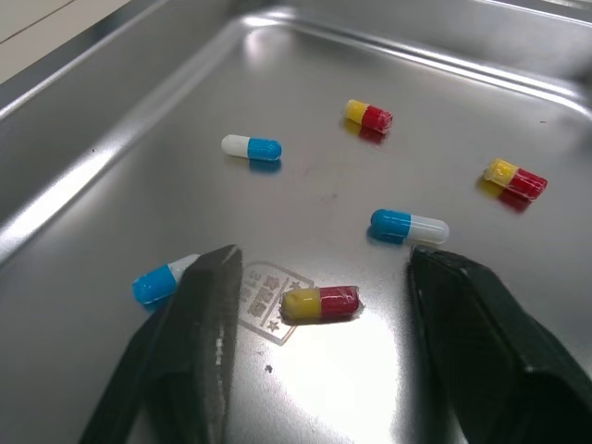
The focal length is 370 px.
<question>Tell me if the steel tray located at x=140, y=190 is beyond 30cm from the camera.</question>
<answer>No</answer>
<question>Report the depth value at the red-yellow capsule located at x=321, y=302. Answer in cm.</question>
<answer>Its depth is about 9.2cm.</answer>
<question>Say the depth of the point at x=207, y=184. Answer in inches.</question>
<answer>Looks like 4.7in.</answer>
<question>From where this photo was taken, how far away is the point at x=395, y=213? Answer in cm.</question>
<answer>It's roughly 10.7cm from the lens.</answer>
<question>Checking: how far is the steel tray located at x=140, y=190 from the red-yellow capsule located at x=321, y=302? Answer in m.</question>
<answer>About 0.069m.</answer>
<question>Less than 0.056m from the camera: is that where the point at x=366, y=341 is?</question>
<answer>No</answer>
